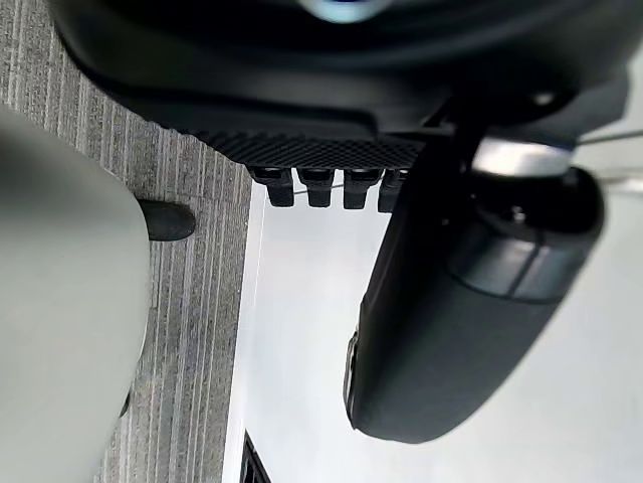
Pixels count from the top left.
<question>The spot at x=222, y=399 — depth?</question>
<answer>62.0cm</answer>
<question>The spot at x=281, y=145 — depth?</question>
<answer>7.9cm</answer>
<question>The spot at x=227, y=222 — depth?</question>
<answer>59.4cm</answer>
